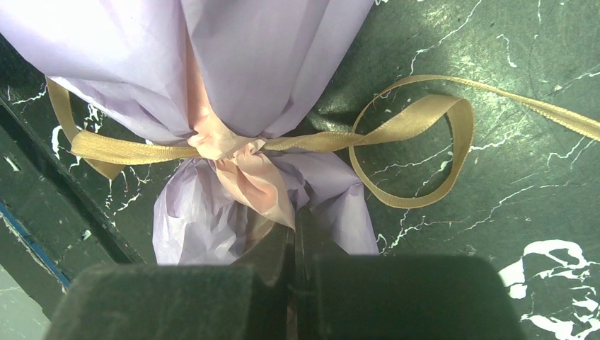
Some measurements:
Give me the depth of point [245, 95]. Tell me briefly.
Approximately 8.4 centimeters.

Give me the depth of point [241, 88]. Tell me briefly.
Approximately 8.2 centimeters.

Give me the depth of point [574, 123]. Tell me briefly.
Approximately 11.1 centimeters.

